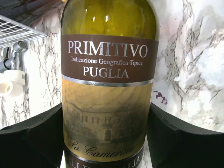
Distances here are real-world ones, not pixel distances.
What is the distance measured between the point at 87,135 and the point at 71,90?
3.2 centimetres

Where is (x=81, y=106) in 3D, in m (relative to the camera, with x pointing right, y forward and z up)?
(-0.020, 0.087, -0.013)

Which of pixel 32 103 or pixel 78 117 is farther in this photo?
pixel 32 103

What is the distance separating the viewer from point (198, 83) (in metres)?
0.181

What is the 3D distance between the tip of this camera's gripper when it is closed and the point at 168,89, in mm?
99

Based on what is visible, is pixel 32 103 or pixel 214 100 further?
pixel 32 103

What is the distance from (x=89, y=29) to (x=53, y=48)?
236 mm

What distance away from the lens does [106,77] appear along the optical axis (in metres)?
0.079

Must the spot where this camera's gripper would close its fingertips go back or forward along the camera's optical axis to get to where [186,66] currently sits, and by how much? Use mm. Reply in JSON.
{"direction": "forward", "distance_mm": 38}

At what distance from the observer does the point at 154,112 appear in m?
0.106

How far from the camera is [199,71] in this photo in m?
0.181

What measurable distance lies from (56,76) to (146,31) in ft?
0.785

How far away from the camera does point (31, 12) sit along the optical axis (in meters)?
0.246

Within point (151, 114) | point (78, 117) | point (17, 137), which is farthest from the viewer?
point (151, 114)

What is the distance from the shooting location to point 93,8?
7.6cm

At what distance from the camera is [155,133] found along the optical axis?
10.3 centimetres

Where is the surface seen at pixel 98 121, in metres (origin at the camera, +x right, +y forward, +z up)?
(-0.009, 0.087, -0.022)

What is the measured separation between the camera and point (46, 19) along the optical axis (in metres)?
0.290

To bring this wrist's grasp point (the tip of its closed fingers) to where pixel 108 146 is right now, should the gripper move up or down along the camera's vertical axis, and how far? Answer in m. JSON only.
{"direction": "down", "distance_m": 0.022}

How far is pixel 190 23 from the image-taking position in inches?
7.29

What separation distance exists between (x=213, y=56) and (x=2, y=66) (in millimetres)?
404

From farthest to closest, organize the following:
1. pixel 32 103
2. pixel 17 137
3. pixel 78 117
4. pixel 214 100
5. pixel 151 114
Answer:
pixel 32 103
pixel 214 100
pixel 151 114
pixel 78 117
pixel 17 137

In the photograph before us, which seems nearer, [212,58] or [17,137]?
[17,137]

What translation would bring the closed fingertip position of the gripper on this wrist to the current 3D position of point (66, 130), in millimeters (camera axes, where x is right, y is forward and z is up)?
(-27, -49, -14)

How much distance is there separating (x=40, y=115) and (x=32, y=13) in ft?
0.774

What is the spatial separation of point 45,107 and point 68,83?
0.237 metres

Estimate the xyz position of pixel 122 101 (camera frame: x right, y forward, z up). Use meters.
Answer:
(0.006, 0.085, -0.010)
